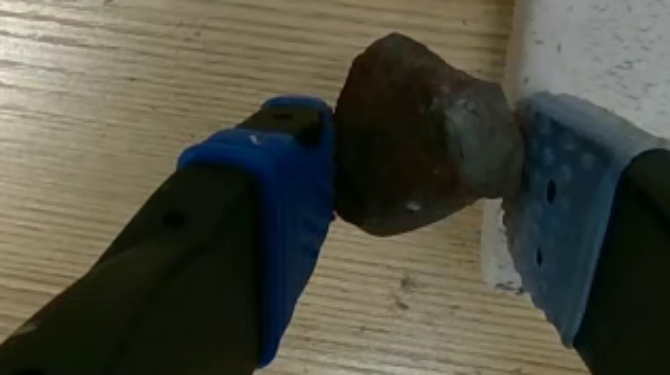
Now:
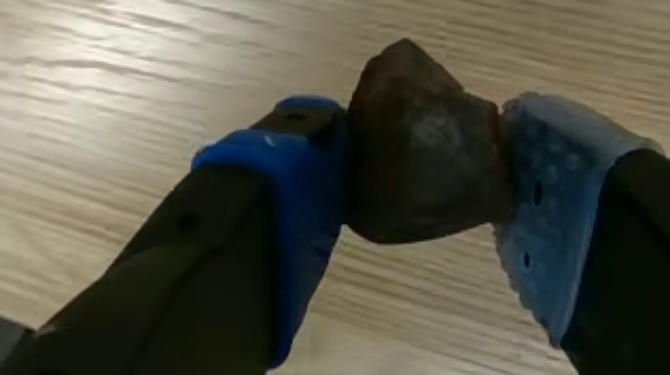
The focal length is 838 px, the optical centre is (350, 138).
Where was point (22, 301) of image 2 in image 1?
out of view
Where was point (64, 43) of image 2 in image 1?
out of view
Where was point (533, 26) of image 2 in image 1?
[266, 69]
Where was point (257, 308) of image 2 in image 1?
on the gripper
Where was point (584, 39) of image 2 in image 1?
[312, 77]
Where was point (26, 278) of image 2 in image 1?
out of view
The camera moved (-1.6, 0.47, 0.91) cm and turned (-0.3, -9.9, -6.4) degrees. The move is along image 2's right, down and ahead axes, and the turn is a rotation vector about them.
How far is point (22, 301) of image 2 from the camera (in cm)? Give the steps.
Same point in image 1: out of view, so can't triangulate
Estimated depth ≈ 20.0 cm
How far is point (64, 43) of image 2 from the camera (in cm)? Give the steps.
Same point in image 1: out of view, so can't triangulate
Estimated depth ≈ 15.7 cm
